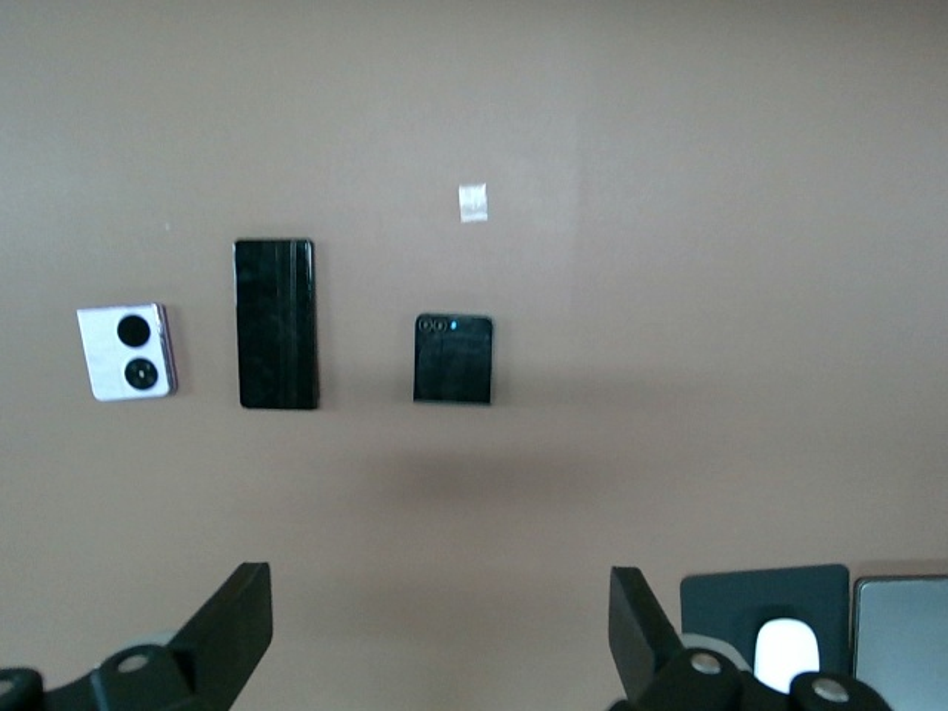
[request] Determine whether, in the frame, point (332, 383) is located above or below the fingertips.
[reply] Above.
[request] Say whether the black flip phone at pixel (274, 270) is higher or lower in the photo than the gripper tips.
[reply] Higher.
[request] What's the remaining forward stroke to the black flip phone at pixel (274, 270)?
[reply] 0.362 metres forward.
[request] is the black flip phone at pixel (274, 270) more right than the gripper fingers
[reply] nope
